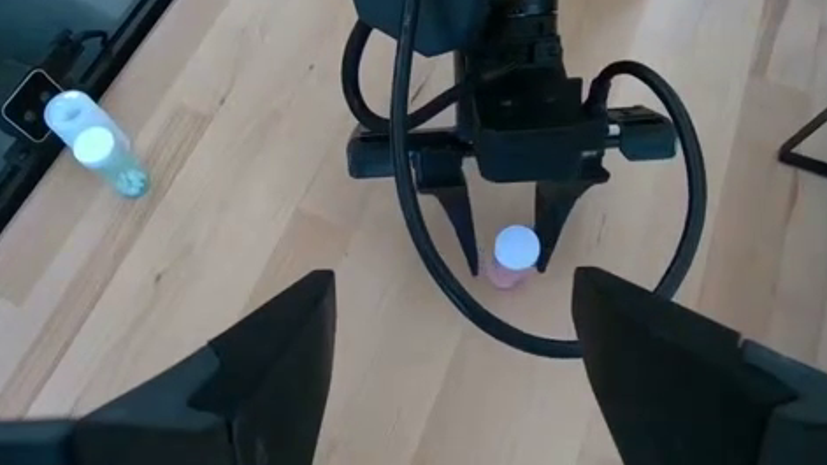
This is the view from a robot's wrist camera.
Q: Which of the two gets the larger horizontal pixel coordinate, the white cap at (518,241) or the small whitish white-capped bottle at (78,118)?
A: The white cap
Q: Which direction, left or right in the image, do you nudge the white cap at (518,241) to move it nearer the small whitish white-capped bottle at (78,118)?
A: Left
